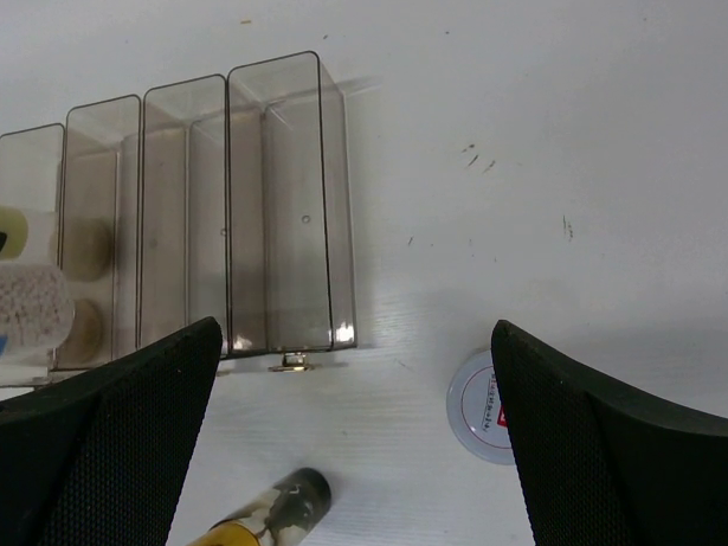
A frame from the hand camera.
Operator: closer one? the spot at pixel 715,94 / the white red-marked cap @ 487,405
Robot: The white red-marked cap @ 487,405 is nearer.
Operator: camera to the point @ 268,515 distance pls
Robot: It's roughly 28.5 centimetres from the lens.
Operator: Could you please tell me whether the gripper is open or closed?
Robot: The gripper is open, with a wide gap between its two fingers.
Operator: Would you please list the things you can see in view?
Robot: I can see a clear compartmented container with some items at its left side, a round white object with red markings, a dark and yellow cylindrical item, a white surface and two black gripper fingers.
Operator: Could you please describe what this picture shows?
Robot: A gripper with two dark, textured fingers is above a scuffed white surface that holds a clear divided container, a round white lid-like object and a small dark and yellow cylindrical item.
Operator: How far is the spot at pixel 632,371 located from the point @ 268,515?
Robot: ~26.1 centimetres
